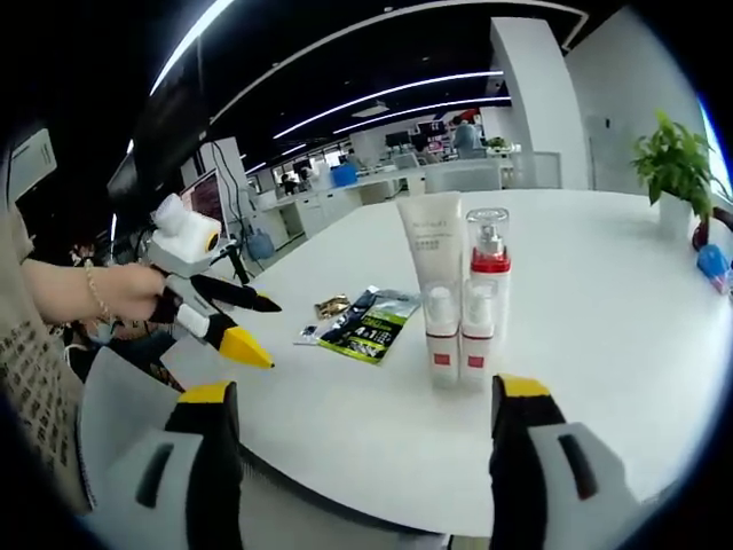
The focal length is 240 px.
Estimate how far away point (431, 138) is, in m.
4.011
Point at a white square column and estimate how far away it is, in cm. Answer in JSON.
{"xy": [538, 136], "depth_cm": 164.3}
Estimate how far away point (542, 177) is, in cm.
136.5
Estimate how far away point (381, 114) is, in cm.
466.1
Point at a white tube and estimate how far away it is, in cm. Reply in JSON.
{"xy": [431, 217], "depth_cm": 20.3}
